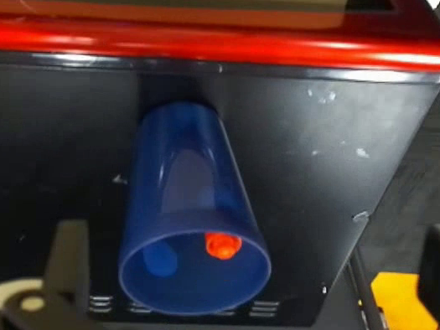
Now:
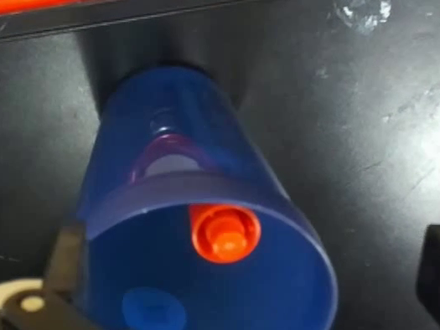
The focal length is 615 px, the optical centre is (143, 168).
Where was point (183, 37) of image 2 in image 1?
[206, 88]
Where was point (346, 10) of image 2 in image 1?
[309, 92]
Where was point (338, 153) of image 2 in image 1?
[281, 165]
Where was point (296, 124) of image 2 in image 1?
[260, 146]
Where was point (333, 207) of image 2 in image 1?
[269, 194]
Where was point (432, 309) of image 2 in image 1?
on the gripper
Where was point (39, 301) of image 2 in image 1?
on the gripper
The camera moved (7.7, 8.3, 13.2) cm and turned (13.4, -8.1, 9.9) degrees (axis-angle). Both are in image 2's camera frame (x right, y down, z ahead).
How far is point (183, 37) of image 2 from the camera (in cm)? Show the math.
Same point in image 1: (206, 88)
Lens distortion: small
Without the rotation = (206, 88) rotated by (-13.4, 8.1, -9.9) degrees = (293, 214)
Parallax in y = 214 - 37 = 177 px
Pixels from centre = 214 - 168 = 46 px
Depth = (focal length · move down - pixels from centre · move ahead) / parallax = (615 · 8.3 - 46 · 13.2) / 177 = (5104.5 - 607.2) / 177 = 4497.3 / 177 = 25.4 cm
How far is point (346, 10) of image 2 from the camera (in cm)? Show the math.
Same point in image 1: (309, 92)
Lens distortion: small
Without the rotation = (309, 92) rotated by (-13.4, 8.1, -9.9) degrees = (401, 199)
Parallax in y = 199 - 10 = 189 px
Pixels from centre = 199 - 168 = 31 px
Depth = (focal length · move down - pixels from centre · move ahead) / parallax = (615 · 8.3 - 31 · 13.2) / 189 = (5104.5 - 409.2) / 189 = 4695.3 / 189 = 24.8 cm
